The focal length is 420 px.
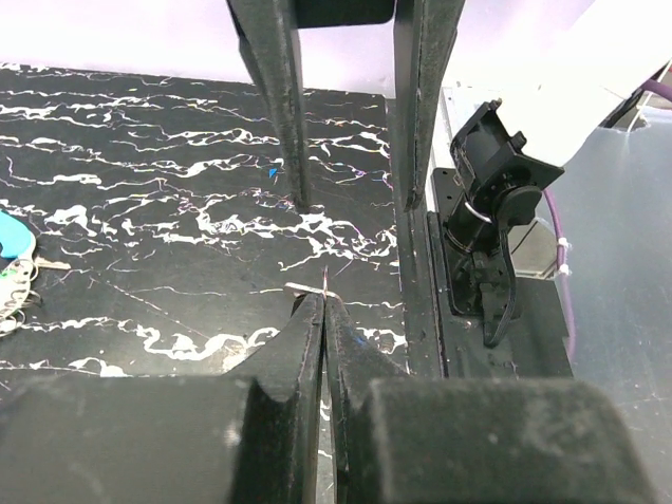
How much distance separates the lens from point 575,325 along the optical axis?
16.29 inches

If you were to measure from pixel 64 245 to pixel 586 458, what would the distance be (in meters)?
0.477

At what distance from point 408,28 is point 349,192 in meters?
0.368

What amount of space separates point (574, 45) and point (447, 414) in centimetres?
34.3

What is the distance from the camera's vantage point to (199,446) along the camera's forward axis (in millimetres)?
30

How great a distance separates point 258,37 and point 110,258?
363 millimetres

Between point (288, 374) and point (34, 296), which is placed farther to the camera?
point (34, 296)

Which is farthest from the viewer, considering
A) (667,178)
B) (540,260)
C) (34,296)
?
(667,178)

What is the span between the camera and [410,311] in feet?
1.348

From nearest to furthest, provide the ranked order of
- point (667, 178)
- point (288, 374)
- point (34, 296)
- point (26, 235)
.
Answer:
point (288, 374) < point (34, 296) < point (26, 235) < point (667, 178)

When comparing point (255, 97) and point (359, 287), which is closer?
point (359, 287)

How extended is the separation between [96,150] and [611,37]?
0.514 m

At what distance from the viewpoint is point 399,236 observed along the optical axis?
46.0cm

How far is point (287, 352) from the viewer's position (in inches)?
3.58

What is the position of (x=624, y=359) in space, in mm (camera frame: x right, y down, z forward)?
(279, 104, 398)

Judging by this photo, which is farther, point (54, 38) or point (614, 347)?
point (54, 38)

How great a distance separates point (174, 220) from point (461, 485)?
1.479 feet

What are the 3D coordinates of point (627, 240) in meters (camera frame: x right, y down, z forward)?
(0.342, -0.014, 0.487)

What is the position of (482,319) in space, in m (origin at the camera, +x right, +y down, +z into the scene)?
(0.144, 0.067, 0.409)

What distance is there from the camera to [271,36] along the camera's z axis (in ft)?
0.363

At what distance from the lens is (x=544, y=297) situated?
42.8 cm

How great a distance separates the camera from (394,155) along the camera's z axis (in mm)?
531

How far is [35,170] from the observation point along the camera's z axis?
1.506 feet
